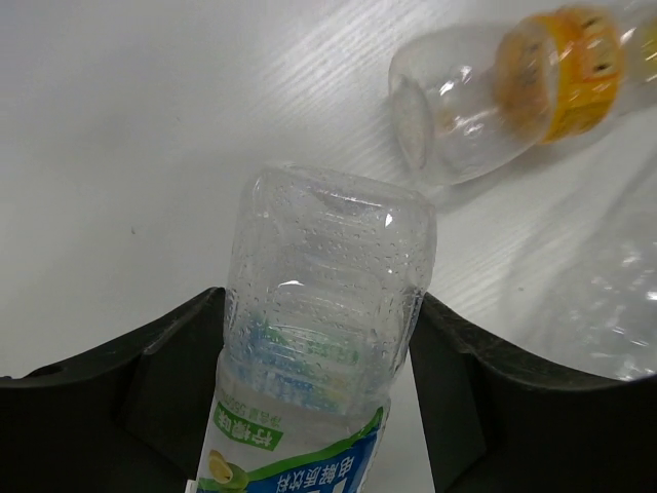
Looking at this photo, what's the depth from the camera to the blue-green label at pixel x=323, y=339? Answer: 0.130 m
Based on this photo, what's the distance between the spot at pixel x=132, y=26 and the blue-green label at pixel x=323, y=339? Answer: 0.203 m
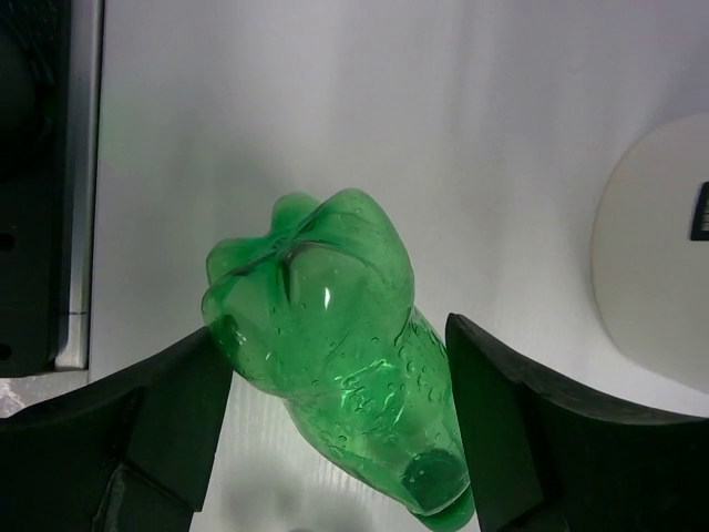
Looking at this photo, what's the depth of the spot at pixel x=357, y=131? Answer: 0.204 m
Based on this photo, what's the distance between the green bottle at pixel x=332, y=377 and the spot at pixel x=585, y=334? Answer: 0.195 m
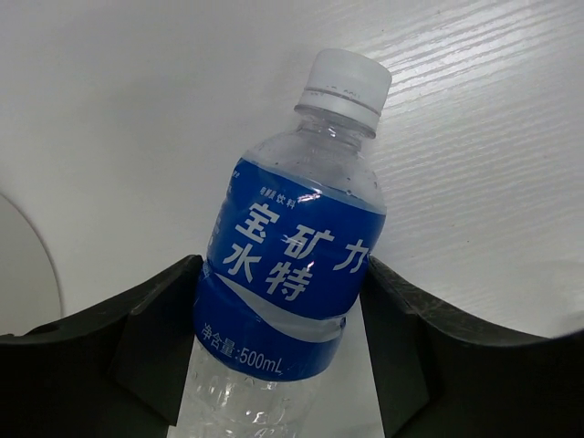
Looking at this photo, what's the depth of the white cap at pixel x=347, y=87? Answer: 0.117 m
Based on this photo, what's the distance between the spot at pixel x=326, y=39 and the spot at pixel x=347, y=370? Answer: 0.160 m
